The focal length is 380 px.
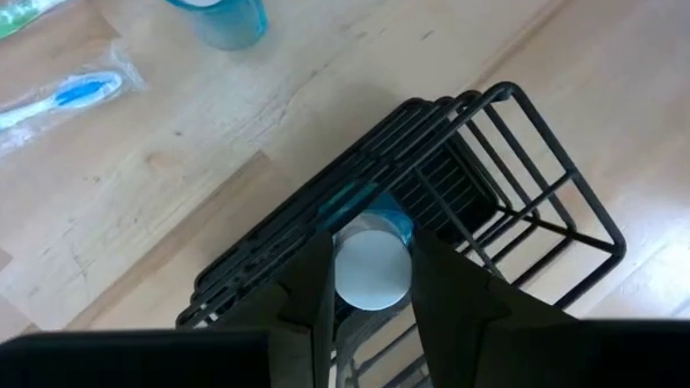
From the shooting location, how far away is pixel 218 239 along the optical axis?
0.209m

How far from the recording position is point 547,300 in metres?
0.245

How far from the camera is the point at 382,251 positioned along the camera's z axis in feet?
0.327

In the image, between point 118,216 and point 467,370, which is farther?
point 118,216

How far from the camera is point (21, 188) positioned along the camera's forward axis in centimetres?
19.3

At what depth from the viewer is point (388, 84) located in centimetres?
20.8

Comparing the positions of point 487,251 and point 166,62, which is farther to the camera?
point 487,251

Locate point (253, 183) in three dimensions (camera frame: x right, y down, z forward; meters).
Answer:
(-0.051, -0.006, 0.207)

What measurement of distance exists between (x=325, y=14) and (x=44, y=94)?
15.0 cm

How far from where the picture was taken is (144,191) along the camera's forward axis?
0.656 ft

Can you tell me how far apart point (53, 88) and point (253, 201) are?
0.115 meters

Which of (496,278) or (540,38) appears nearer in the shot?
(496,278)

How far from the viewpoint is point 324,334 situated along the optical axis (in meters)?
0.072

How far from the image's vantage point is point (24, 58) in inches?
7.16

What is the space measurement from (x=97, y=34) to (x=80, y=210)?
92 millimetres

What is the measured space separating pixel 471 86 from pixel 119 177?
0.201 metres

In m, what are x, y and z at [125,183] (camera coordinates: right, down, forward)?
(-0.117, -0.006, 0.198)

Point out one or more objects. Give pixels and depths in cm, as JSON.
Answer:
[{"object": "white cap", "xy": [374, 266], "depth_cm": 10.0}]
